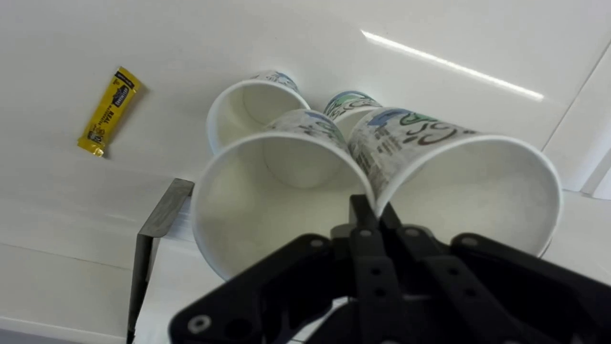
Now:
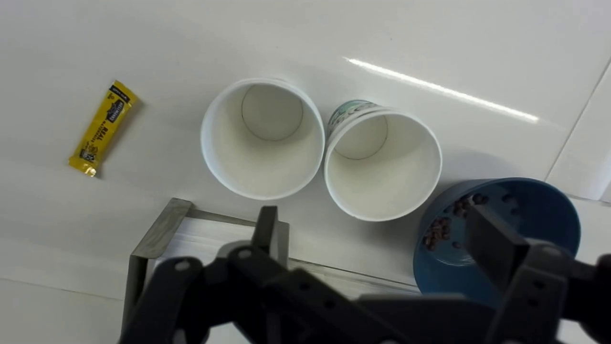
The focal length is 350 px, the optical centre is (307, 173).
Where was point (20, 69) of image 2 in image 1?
[29, 53]
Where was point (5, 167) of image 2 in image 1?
[18, 146]
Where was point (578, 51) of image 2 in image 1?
[569, 49]
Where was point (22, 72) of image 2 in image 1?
[31, 57]
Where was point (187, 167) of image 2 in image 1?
[189, 150]
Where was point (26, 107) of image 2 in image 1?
[36, 90]
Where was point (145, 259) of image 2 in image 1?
[150, 237]
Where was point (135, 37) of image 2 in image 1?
[139, 25]
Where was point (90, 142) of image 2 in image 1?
[98, 125]
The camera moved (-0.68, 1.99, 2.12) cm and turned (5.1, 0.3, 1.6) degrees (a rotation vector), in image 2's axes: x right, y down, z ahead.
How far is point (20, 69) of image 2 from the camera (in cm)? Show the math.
In image 1: (29, 53)
Lens distortion: small
With the camera's turn undone = (29, 53) rotated by (-5.1, -0.3, -1.6) degrees = (30, 94)
Disparity in y = 94 − 69 = 25 px
Pixels from centre = 94 − 173 = -79 px
Depth = (focal length × move down − pixels from centre × move ahead) / disparity = (350 × 1.99 − (-79) × 2.12) / 25 = (696.5 − (-167.48)) / 25 = 863.98 / 25 = 34.6 cm
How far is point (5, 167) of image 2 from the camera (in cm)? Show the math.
In image 1: (18, 146)
Lens distortion: small
With the camera's turn undone = (18, 146) rotated by (-5.1, -0.3, -1.6) degrees = (15, 185)
Disparity in y = 185 − 167 = 18 px
Pixels from centre = 185 − 173 = 12 px
Depth = (focal length × move down − pixels from centre × move ahead) / disparity = (350 × 1.99 − 12 × 2.12) / 18 = (696.5 − 25.44) / 18 = 671.06 / 18 = 37.3 cm
